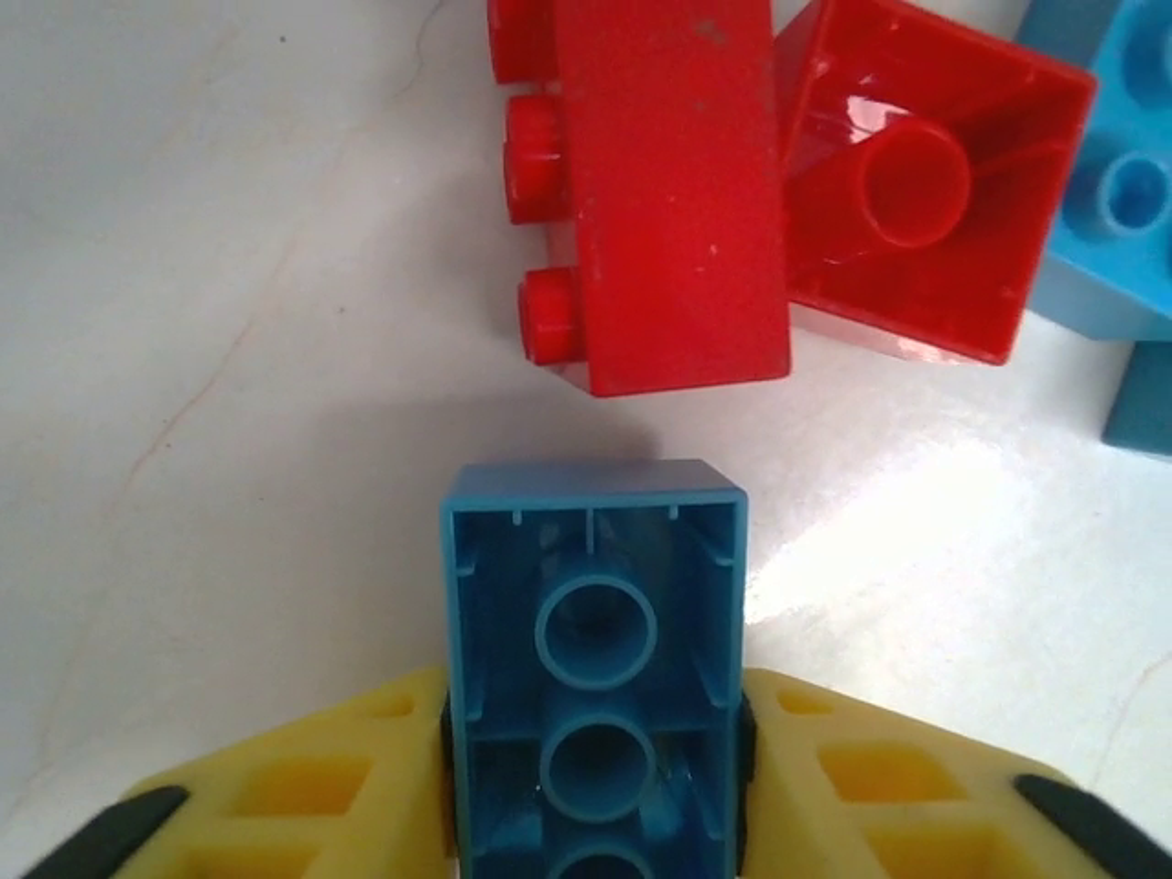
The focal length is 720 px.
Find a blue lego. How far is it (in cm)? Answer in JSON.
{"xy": [596, 724], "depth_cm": 7.6}
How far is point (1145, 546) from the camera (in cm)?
11.1
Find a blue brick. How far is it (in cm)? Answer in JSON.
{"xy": [1141, 412], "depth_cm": 10.4}
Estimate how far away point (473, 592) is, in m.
0.081
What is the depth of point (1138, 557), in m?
0.111
